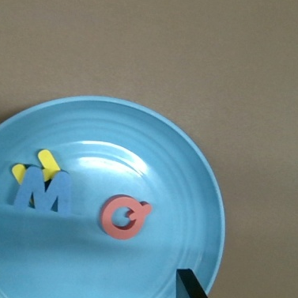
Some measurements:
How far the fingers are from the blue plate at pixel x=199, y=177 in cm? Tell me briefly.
Around 11.0 cm, I'd say.
